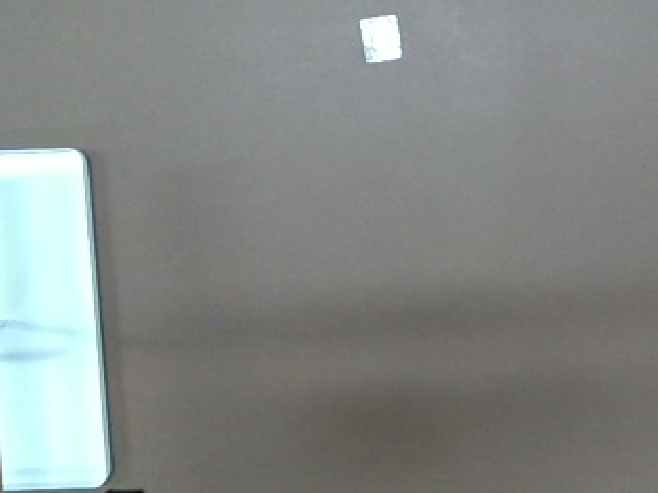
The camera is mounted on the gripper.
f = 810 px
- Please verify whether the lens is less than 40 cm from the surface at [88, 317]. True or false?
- False
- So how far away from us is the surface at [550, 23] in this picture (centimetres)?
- Approximately 53.2 cm
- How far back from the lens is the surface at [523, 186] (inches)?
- Approximately 21.6 in
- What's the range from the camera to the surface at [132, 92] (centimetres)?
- Approximately 57.5 cm
